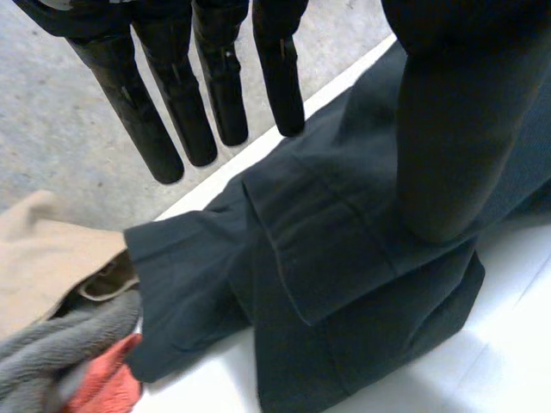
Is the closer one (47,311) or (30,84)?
(47,311)

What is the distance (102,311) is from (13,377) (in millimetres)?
86

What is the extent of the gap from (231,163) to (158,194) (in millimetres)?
137

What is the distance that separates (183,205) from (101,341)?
0.339 m

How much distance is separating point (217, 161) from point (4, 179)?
1.051ft

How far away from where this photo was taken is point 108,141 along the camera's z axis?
0.540 meters

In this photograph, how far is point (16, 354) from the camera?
0.197 m

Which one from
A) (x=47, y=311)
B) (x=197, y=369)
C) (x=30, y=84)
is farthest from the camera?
(x=30, y=84)

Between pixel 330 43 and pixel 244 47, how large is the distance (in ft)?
0.652

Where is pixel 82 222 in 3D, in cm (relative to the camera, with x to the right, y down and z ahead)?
(-31.1, 2.1, 53.8)

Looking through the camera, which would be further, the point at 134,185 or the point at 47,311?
the point at 134,185

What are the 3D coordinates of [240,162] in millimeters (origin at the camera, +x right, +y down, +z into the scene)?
(-62, -82, 585)

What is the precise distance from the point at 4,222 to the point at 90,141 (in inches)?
8.68

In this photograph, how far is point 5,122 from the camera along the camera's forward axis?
47.7 cm

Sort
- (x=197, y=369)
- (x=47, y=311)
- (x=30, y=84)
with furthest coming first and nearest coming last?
(x=30, y=84) → (x=47, y=311) → (x=197, y=369)

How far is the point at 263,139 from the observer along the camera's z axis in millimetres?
630

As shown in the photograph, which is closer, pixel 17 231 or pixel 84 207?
pixel 17 231

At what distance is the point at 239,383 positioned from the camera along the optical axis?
0.182 meters

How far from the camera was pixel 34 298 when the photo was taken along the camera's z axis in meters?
0.286

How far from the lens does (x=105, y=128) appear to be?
21.10 inches

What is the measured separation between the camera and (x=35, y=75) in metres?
0.485

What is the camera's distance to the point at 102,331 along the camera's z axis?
0.248m

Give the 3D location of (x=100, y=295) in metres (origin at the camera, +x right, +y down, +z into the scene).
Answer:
(-0.154, 0.075, 0.294)
